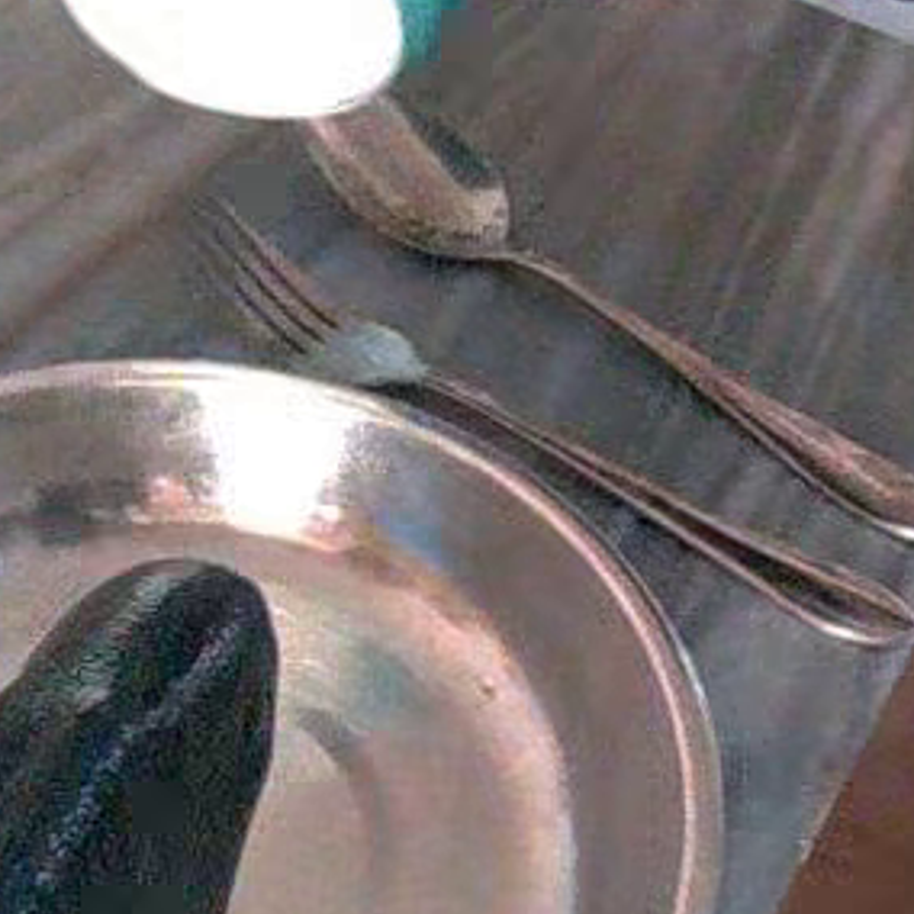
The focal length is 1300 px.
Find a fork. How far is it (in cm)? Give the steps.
Position in the image: (342, 349)
Edge pixels: (198, 247), (882, 646)
Size in pixels = √((882 − 198)² + (646 − 247)²) = 792 px
True size ≈ 17.3 cm
Depth = focal length × true size ÷ size in pixels = 1300 × 17.3 ÷ 792 = 28.4 cm
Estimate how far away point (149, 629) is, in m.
0.085
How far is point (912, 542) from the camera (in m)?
0.271
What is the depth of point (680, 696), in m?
0.208
